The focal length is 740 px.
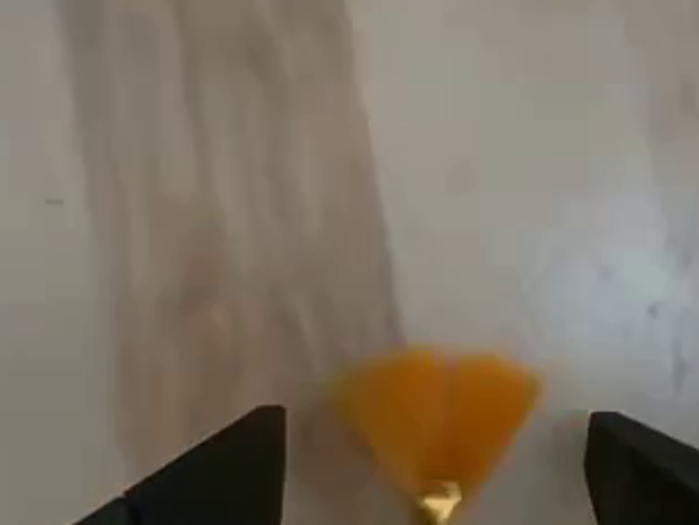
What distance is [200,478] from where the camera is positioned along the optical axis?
7.8 centimetres

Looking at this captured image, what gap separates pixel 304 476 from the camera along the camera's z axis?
0.107m

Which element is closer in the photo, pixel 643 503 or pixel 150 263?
pixel 643 503

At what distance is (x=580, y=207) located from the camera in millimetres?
110

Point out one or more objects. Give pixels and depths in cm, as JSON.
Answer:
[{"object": "orange-tipped brush", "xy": [435, 422], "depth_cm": 10.6}]

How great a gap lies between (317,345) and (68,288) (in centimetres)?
3.9

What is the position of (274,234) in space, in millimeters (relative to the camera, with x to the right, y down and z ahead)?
(-11, -4, 112)

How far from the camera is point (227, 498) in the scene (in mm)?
76

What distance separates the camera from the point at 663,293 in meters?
0.107

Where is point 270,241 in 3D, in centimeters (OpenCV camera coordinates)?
(-1.2, -0.3, 11.2)

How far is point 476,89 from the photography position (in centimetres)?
11.3

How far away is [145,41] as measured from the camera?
118 millimetres

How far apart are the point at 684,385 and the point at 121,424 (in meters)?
0.084

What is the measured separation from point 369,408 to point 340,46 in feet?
0.181

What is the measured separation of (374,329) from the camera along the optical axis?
0.359ft

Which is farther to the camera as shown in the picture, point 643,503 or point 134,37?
point 134,37

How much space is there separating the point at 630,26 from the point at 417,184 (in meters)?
0.040
